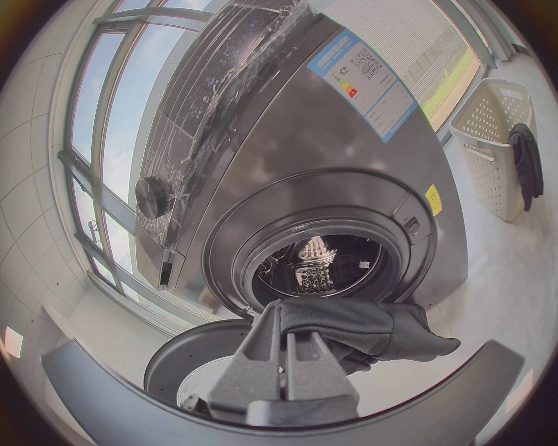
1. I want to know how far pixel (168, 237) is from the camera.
8.0 in.
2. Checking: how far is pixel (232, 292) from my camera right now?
It's 11.7 in away.
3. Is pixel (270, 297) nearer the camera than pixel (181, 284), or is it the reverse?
Pixel (181, 284), I think.
